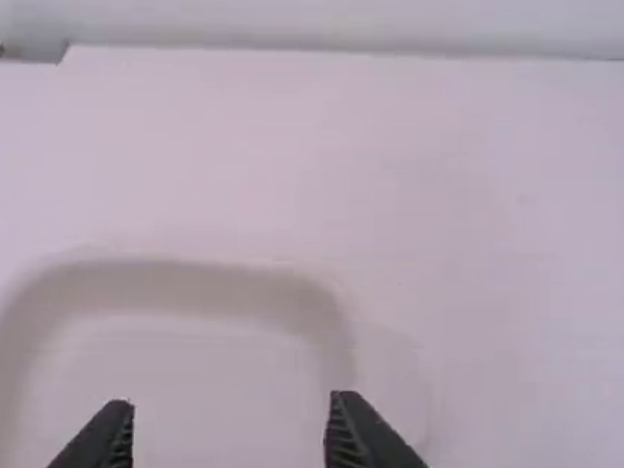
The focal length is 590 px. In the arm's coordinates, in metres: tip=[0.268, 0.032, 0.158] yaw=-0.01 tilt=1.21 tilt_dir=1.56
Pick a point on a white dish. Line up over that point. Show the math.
White dish: at (169, 280)
Where the gripper would land: below the picture
Offset right in the picture ≈ -0.039 m
Offset up in the picture ≈ 0.162 m
Picture right, in the arm's axes = (cos(yaw), sin(yaw)) = (cos(-0.01), sin(-0.01)) = (1.000, -0.010)
Picture up, in the arm's axes = (-sin(yaw), cos(yaw)) = (0.010, 1.000)
Move = offset right × picture right + offset up × picture up = -0.039 × (1.000, -0.010) + 0.162 × (0.010, 1.000) = (-0.037, 0.162) m
New position = tip + move = (0.268, 0.032) + (-0.037, 0.162) = (0.231, 0.194) m
Length of the move = √((-0.037)² + 0.162²) = 0.166 m
Lined up already (within 0.02 m)? 0.166 ≥ 0.02, so no
